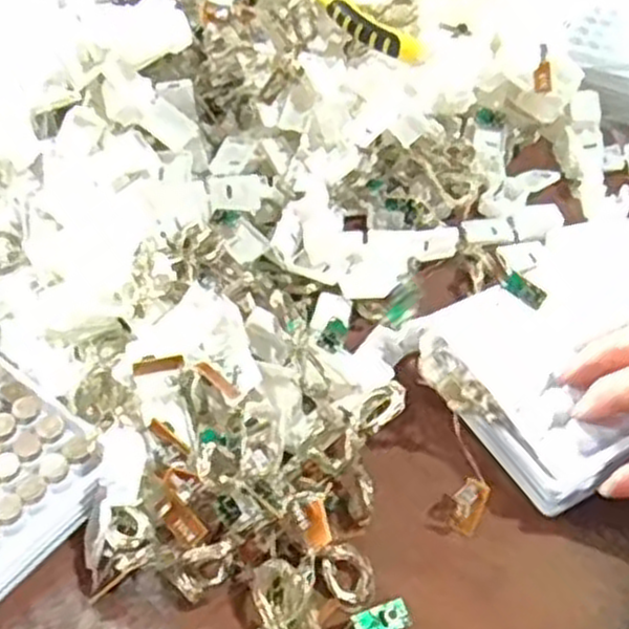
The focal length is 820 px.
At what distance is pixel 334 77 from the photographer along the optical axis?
1.601 ft

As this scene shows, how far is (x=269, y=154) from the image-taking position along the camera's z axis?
48.5 cm

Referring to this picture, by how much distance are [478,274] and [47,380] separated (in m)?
0.217

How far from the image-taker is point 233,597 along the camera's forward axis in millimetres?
321

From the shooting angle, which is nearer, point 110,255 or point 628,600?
point 628,600

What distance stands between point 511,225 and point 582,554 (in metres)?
0.199

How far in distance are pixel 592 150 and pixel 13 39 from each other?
0.342 m

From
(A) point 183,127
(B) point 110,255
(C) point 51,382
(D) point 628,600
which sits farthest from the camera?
(A) point 183,127

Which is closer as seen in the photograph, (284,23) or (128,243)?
(128,243)

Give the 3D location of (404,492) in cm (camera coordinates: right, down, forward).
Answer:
(3.8, 7.6, 35.2)

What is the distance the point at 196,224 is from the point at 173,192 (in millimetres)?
22

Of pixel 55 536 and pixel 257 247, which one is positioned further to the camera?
pixel 257 247

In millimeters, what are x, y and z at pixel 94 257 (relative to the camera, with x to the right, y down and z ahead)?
(-107, -28, 399)

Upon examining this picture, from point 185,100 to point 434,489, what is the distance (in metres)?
0.241

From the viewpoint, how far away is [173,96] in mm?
439

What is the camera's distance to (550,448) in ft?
1.096

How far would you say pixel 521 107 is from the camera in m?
0.518

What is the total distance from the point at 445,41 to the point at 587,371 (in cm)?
25.8

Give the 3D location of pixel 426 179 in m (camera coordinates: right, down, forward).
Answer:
(0.064, -0.077, 0.474)

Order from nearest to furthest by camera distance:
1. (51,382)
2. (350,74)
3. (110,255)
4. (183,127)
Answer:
(51,382) < (110,255) < (183,127) < (350,74)

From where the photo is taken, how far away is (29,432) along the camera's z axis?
1.110ft

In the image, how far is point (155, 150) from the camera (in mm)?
434

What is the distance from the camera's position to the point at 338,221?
43.7 centimetres
